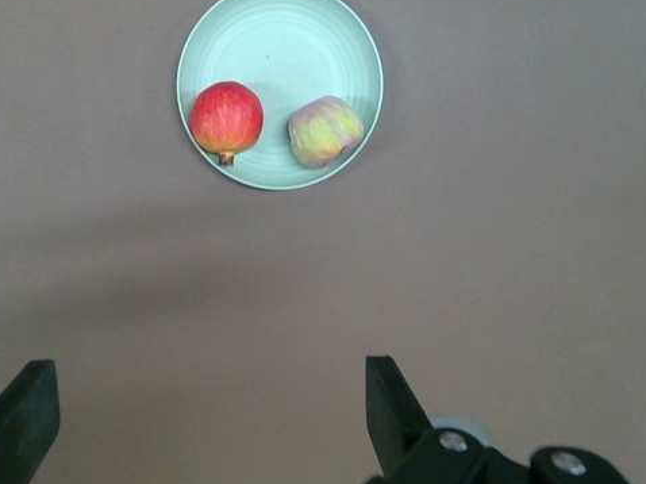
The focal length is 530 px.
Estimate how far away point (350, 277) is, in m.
0.612
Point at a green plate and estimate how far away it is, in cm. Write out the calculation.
Location: (284, 38)
Opposite edges: (177, 85), (383, 85)
Span in the image = 383 - 177 = 206 px
Real span: about 22.7 cm
Distance from the camera = focal length * real span / span in the image = 530 * 22.7 / 206 = 58.4 cm
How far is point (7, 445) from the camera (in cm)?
11.8
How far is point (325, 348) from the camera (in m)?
0.620
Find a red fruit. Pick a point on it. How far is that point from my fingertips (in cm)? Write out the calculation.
Where the fingertips would meet: pixel (212, 367), depth: about 16.4 cm
Red fruit: pixel (226, 121), depth: about 52.0 cm
Forward = object depth - fingertip depth = 52.0 - 16.4 = 35.6 cm
Right of the fingertips: about -0.9 cm
Down from the fingertips: about -11.5 cm
Straight-line distance = sqrt(forward^2 + right^2 + down^2) = sqrt(35.6^2 + (-0.9)^2 + (-11.5)^2) = 37.4 cm
